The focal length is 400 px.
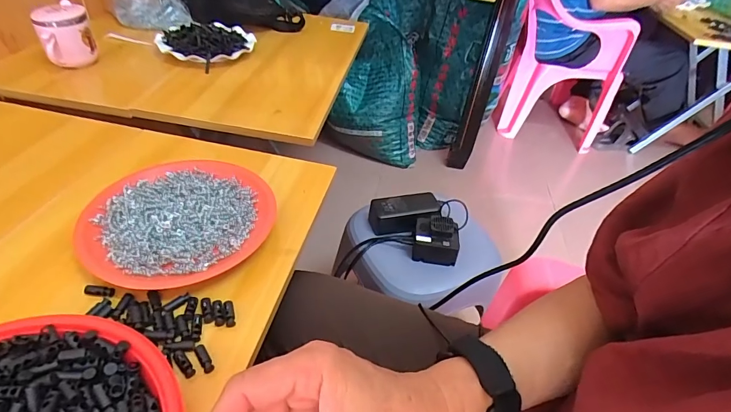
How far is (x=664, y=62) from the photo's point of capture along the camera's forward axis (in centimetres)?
141.6

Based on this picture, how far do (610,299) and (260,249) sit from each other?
319 millimetres

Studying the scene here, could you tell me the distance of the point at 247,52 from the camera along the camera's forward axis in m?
0.79

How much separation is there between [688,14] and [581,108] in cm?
47.3

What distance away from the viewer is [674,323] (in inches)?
9.02

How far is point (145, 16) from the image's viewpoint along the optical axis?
34.57 inches

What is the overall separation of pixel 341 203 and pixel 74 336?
3.744 feet

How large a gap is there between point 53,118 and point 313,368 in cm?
62.5

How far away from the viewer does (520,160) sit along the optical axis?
1.67 meters

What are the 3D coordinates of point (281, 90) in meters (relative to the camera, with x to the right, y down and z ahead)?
(-0.230, -0.315, 1.087)

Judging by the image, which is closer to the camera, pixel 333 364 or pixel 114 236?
pixel 333 364

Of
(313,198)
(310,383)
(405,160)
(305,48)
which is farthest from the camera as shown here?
(405,160)

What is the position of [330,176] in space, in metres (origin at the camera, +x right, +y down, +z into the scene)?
(-0.049, -0.042, 0.560)

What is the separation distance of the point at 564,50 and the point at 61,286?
1.60m

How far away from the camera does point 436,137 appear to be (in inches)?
60.47

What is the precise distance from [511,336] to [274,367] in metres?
0.17

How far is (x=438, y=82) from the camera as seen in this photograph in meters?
1.43

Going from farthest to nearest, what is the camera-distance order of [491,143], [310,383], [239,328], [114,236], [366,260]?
[491,143] > [366,260] > [114,236] > [239,328] > [310,383]

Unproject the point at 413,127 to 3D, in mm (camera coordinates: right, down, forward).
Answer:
(175, -284, 1449)

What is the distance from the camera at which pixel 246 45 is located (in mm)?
805

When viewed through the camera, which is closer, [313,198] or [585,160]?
[313,198]

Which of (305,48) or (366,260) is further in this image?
(305,48)

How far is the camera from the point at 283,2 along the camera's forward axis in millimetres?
1267
